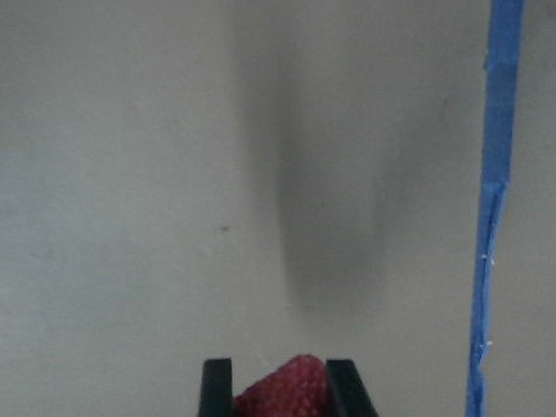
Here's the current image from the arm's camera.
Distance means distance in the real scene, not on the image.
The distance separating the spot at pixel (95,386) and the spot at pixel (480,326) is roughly 14.3 cm.
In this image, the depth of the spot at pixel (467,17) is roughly 18.6 cm.
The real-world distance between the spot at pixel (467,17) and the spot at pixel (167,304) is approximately 13.5 cm.
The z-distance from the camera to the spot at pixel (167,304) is 20.8 cm.
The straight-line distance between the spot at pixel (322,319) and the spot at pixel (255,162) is 6.4 cm.
